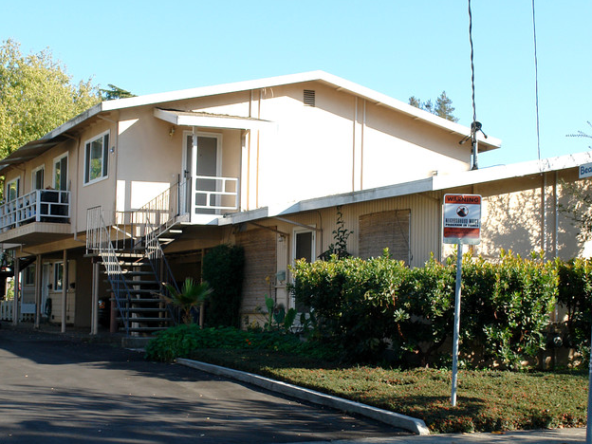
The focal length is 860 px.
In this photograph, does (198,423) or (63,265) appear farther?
(63,265)

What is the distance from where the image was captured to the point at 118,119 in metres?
22.2

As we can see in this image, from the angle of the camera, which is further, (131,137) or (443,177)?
(131,137)

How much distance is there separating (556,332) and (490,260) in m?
1.91

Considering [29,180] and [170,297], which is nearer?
[170,297]

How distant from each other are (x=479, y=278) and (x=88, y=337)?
12.7 meters

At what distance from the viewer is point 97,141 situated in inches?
954

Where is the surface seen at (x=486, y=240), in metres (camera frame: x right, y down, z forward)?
(3.62, 0.35, 16.23)

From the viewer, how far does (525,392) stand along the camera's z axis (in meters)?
12.0

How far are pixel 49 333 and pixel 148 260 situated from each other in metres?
6.11

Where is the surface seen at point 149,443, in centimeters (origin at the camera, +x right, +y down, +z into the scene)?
(-158, 240, 952)

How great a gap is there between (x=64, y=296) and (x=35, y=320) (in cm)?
612

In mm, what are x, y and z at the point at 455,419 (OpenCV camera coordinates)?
(1925, 2384, 10310)

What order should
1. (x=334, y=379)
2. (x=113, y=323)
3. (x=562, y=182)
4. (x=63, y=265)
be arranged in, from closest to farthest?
(x=334, y=379), (x=562, y=182), (x=113, y=323), (x=63, y=265)

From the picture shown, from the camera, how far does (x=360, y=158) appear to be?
80.0ft

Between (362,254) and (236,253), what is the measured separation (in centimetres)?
485

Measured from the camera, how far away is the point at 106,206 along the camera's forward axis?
22862 mm

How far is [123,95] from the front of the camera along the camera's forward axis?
59711mm

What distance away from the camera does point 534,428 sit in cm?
1064

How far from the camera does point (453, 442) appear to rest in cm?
963

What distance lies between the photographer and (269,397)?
12.7 m

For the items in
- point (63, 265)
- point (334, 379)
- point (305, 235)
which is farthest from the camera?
point (63, 265)

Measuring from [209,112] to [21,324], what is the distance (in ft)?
46.6
